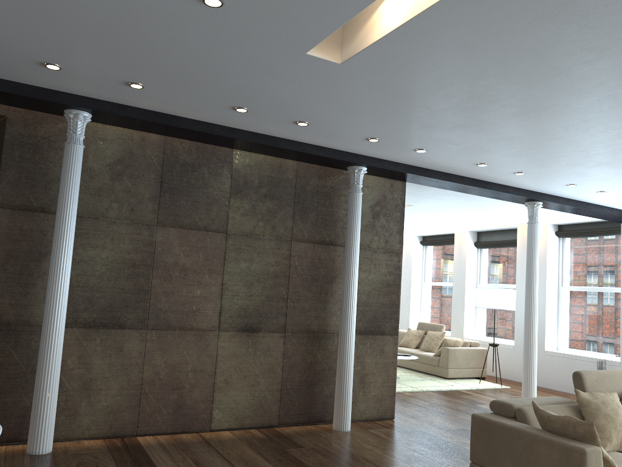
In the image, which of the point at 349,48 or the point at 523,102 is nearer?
the point at 349,48

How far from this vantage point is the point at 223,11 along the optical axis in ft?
9.92

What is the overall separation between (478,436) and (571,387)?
19.8ft

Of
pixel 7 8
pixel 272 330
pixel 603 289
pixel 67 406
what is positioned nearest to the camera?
pixel 7 8

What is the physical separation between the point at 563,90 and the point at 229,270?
3.47m

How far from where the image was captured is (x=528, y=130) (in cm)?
473

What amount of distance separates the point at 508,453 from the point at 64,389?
3753mm

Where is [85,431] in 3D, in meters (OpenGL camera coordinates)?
(-2.03, -1.78, -4.86)

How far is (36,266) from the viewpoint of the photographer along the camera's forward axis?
4750 mm

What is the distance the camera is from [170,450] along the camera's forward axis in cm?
472

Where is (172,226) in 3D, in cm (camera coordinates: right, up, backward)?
(-138, 7, -534)

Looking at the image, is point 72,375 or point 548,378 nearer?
point 72,375

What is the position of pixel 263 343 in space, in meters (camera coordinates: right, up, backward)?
(-0.50, -1.17, -5.73)

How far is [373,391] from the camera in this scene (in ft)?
20.8

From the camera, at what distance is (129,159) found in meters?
5.18

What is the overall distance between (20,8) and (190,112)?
1.85 m

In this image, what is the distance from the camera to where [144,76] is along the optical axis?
13.3 ft

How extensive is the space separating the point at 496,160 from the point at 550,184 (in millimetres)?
1428

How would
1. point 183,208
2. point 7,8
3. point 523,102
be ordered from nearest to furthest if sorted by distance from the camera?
point 7,8 → point 523,102 → point 183,208

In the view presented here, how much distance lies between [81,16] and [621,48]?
317cm

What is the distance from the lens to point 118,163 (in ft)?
16.8

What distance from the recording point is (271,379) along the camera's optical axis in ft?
18.8

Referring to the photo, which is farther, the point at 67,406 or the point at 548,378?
the point at 548,378
